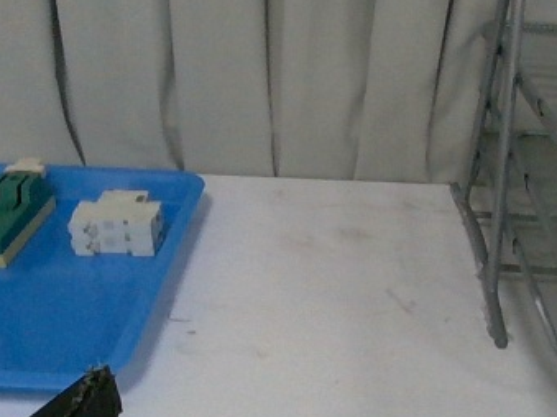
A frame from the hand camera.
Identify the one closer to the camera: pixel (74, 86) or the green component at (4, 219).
green component at (4, 219)
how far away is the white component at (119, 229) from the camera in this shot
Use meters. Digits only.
0.590
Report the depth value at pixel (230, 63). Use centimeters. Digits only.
68.9
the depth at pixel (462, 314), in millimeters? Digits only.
541
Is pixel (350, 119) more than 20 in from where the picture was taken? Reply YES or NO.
YES
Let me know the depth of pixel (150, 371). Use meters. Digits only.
0.483
